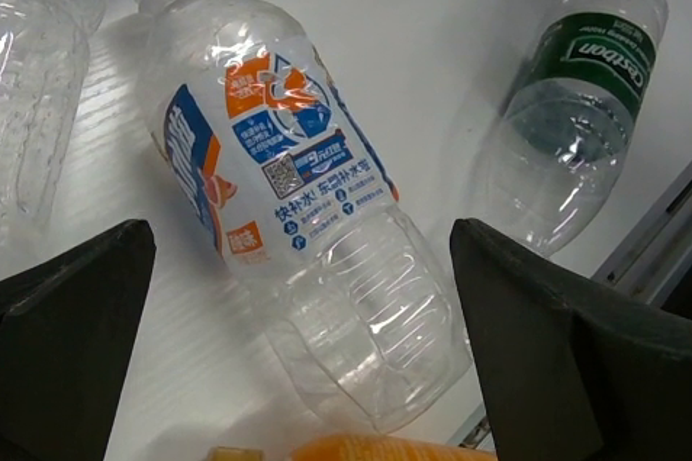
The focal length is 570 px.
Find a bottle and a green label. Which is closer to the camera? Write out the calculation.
Bottle: at (283, 180), depth ≈ 18.6 cm
Green label: at (605, 51), depth ≈ 29.1 cm
Depths: 18.6 < 29.1
Answer: bottle
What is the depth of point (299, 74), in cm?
19.8
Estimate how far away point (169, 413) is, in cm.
21.2
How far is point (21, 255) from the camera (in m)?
0.16
